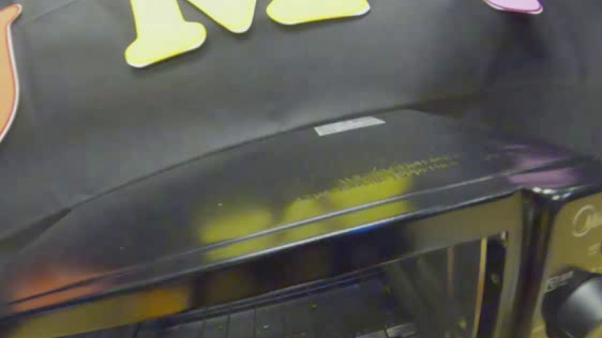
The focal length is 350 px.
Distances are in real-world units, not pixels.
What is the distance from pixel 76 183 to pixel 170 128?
0.573 feet

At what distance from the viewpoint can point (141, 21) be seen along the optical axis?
452mm

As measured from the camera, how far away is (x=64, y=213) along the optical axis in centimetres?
44.6

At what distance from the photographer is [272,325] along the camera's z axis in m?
0.26

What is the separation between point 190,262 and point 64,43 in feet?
1.85

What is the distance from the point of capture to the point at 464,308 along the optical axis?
13.6 centimetres

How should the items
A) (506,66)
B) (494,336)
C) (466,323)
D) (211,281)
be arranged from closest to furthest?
(211,281)
(494,336)
(466,323)
(506,66)

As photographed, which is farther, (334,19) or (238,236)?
(334,19)

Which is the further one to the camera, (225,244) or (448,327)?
(448,327)

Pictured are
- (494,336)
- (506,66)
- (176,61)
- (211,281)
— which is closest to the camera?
(211,281)

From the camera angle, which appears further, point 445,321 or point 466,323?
point 445,321

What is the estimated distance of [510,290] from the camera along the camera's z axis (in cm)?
10.0

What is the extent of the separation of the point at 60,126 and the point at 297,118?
0.36 m

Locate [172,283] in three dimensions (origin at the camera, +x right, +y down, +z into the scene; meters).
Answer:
(-0.035, 0.035, 0.085)

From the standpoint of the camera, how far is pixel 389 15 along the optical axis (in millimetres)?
491

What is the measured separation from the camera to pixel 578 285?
89 millimetres

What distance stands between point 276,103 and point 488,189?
0.42 metres

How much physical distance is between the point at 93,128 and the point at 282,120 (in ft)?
0.92

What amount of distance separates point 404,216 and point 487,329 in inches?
3.23

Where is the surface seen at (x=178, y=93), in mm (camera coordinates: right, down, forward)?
(-170, -134, 468)

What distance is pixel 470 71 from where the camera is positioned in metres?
0.51

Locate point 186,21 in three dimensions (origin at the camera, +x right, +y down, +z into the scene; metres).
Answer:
(-0.162, -0.273, 0.462)

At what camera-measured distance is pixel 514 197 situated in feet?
0.29
